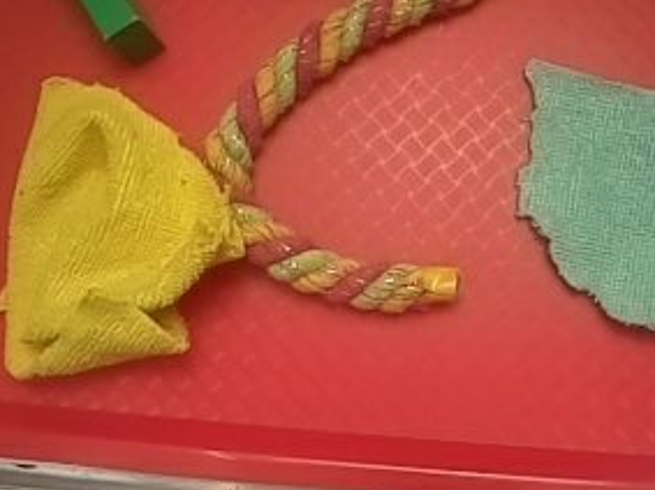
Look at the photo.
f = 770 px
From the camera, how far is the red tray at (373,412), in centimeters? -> approximately 28.4 centimeters
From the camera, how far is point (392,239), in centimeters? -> approximately 29.1 centimeters
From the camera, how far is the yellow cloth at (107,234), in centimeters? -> approximately 28.3 centimeters
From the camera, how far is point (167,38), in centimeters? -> approximately 31.0 centimeters
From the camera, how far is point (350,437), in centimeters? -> approximately 28.3 centimeters
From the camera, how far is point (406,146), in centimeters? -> approximately 29.5 centimeters
